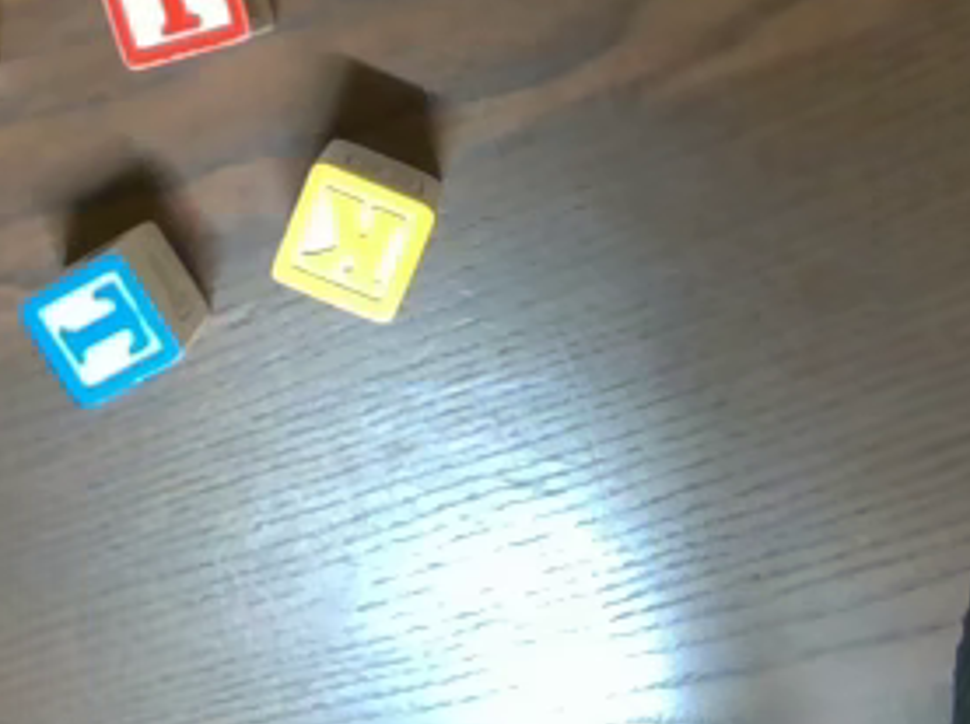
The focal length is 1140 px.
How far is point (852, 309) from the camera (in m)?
0.29
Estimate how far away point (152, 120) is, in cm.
29.0
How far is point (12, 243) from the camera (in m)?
0.30
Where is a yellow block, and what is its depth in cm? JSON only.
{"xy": [365, 215], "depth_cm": 26.1}
